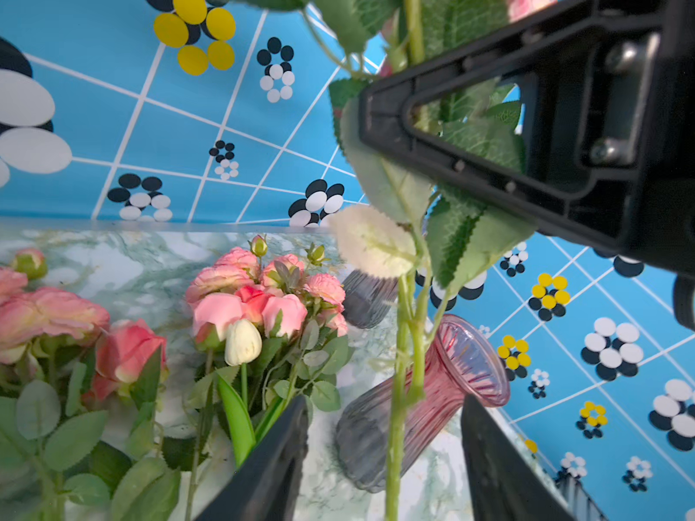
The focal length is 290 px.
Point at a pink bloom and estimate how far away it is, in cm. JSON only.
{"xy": [288, 305], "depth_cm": 37.5}
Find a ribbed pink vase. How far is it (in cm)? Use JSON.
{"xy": [363, 442], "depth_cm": 34.3}
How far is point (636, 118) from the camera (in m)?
0.070
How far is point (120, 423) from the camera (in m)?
0.274
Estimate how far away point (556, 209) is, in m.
0.081
